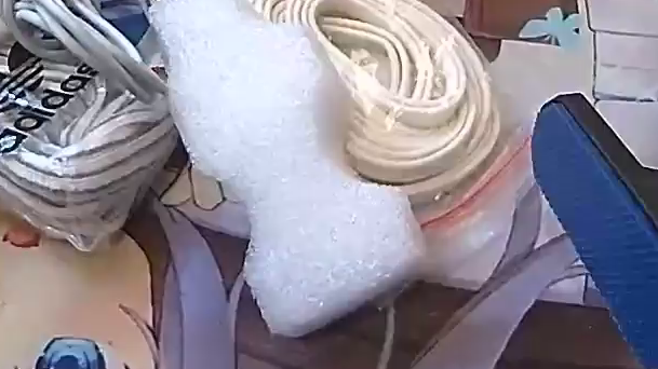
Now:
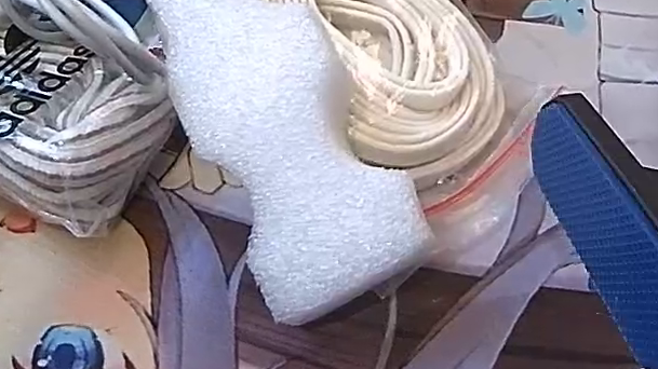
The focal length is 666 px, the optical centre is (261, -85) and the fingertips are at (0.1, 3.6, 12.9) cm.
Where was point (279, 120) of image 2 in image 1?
[276, 137]
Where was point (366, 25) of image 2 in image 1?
[365, 44]
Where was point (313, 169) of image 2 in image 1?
[309, 185]
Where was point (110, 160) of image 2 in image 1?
[113, 176]
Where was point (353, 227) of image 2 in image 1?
[347, 242]
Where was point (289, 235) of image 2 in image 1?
[284, 249]
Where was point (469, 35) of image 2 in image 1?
[466, 54]
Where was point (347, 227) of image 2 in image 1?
[341, 242]
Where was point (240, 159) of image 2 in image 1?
[238, 174]
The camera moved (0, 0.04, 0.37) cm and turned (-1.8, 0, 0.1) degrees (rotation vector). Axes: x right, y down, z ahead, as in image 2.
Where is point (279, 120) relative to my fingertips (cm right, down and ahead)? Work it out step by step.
In image 1: (276, 137)
Lens distortion: small
Without the rotation = (276, 137) rotated by (1.8, 0, -0.1) degrees = (276, 114)
Shift in y = 114 − 120 = -6 px, too small to triangulate
Depth ≈ 13.8 cm
Right of the camera ≈ 0.4 cm
Down from the camera ≈ 4.4 cm
From the fingertips = (right, down, depth) − fingertips = (0.4, 4.4, 13.8) − (0.1, 3.6, 12.9) = (0.3, 0.8, 0.9) cm
Between the fingers? maybe
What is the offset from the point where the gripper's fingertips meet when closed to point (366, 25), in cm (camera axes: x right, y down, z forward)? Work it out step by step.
In image 1: (365, 44)
Lens distortion: small
Without the rotation = (365, 44) rotated by (1.8, 0, -0.1) degrees = (365, 22)
Shift in y = 22 − 25 = -3 px, too small to triangulate
Depth ≈ 18.6 cm
Right of the camera = (x − centre x) × depth / focal length = (366 − 261) × 18.6 / 666 = 2.9 cm
Down from the camera = (y − centre y) × depth / focal length = (25 − (-85)) × 18.6 / 666 = 3.1 cm
From the fingertips = (right, down, depth) − fingertips = (2.9, 3.1, 18.6) − (0.1, 3.6, 12.9) = (2.8, -0.5, 5.7) cm
Between the fingers? no
